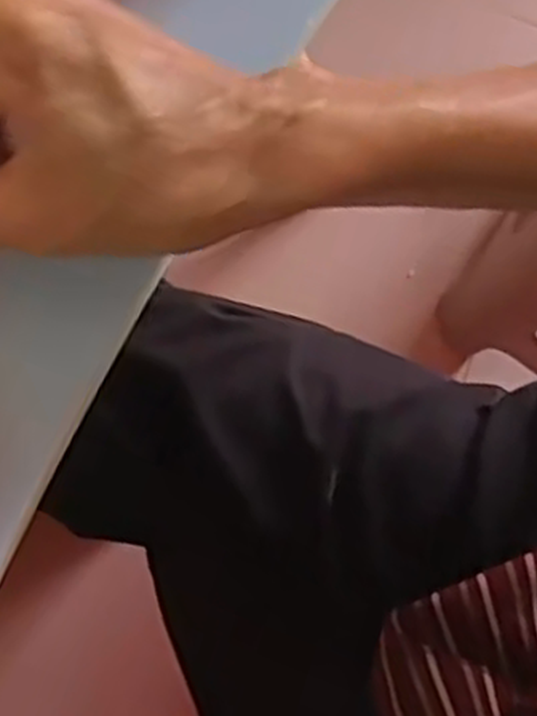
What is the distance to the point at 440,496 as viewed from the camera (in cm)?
42.2

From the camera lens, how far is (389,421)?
1.437 ft

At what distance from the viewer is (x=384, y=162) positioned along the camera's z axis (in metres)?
0.250

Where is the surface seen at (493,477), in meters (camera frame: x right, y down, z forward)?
(0.095, 0.049, 0.425)

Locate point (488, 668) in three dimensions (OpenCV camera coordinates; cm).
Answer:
(8.5, 11.8, 39.6)

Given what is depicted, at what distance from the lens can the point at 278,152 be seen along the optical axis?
0.244 metres

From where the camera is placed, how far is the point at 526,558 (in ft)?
1.308

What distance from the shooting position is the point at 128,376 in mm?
439

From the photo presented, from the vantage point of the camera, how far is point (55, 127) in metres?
0.229

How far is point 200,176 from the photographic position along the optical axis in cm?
24.0

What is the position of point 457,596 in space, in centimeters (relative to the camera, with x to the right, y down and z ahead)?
(7.4, 9.2, 40.0)

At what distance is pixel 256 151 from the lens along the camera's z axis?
0.243m
